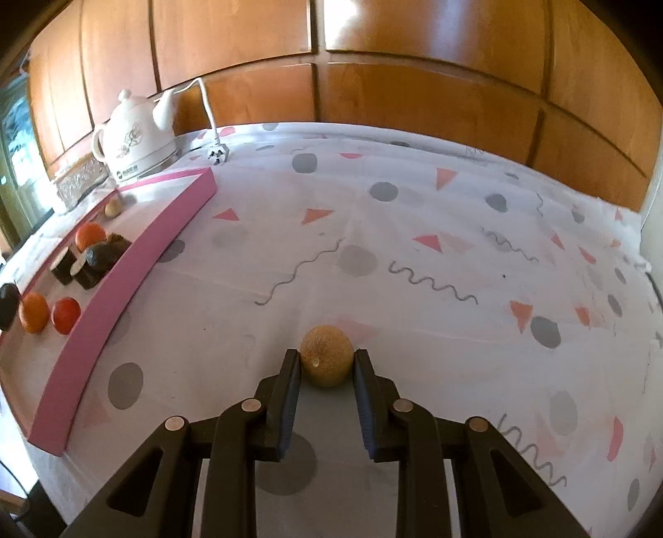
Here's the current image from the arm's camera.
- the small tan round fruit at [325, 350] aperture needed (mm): 24
